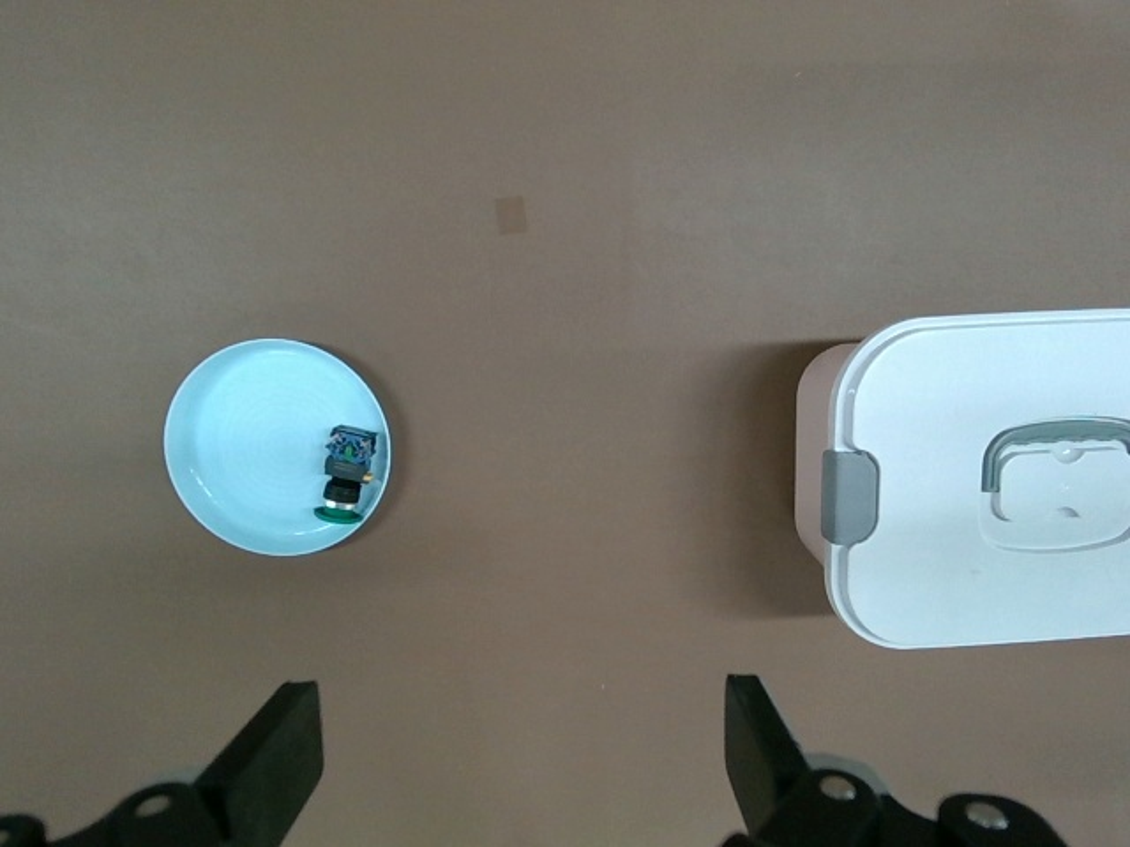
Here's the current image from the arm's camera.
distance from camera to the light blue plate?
about 0.574 m
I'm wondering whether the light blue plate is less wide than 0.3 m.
yes
